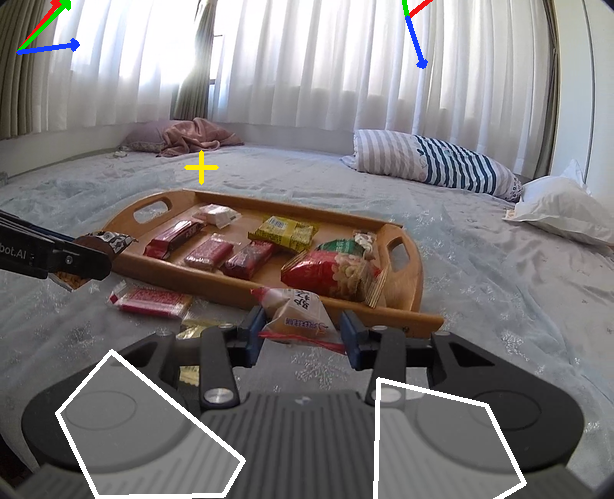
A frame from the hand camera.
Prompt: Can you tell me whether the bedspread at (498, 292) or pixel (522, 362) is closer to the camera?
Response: Pixel (522, 362).

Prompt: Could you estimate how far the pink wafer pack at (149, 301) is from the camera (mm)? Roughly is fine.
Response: 210 millimetres.

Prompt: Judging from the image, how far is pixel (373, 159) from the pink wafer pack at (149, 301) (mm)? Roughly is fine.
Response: 1102 millimetres.

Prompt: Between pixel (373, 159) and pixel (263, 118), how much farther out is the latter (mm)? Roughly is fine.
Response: 535 millimetres.

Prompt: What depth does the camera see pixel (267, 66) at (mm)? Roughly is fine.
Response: 1546 millimetres.

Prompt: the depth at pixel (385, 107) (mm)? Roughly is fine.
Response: 1507 millimetres.

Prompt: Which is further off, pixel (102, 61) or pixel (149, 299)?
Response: Pixel (102, 61).

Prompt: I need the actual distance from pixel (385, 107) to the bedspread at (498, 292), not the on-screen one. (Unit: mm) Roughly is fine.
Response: 1509 millimetres.

